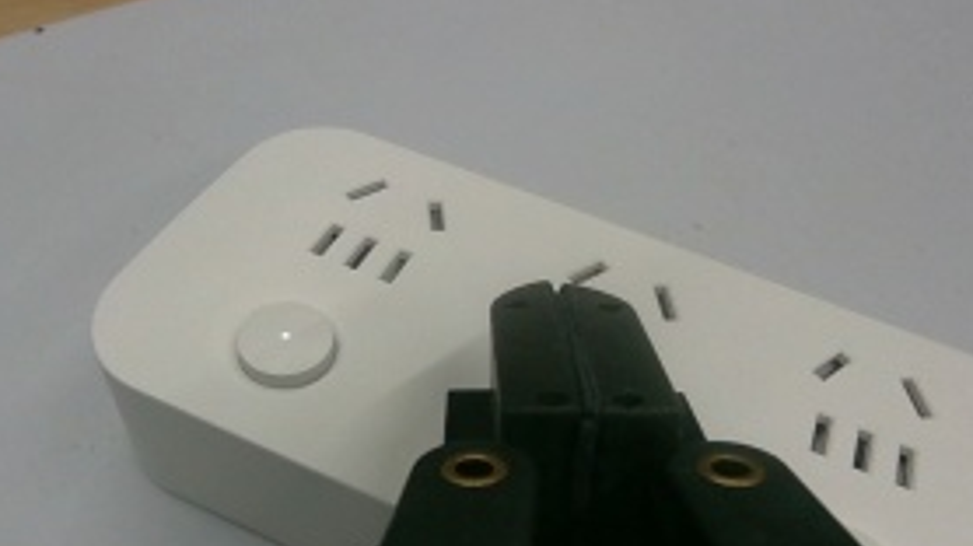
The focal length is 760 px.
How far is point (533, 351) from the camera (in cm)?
9.3
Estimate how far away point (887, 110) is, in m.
0.227
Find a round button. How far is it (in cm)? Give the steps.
Position in the image: (285, 344)
Opposite edges: (236, 344), (334, 344)
Apparent span = 334 − 236 = 98 px
Physical span ≈ 1.4 cm
Distance from the camera = focal length × physical span ÷ apparent span = 760 × 1.4 ÷ 98 = 10.9 cm
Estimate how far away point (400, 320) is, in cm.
12.2
